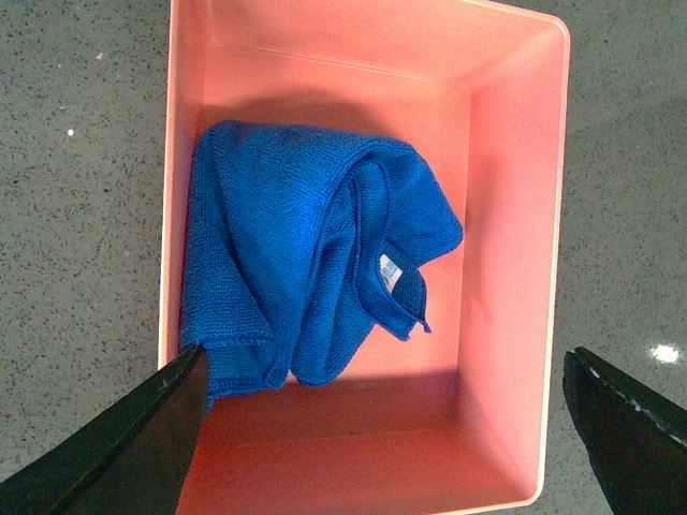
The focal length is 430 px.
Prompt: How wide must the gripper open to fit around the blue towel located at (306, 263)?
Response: 17 centimeters

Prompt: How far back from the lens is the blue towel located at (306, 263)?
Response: 26 centimeters

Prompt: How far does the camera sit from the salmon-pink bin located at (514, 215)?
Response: 30 centimeters

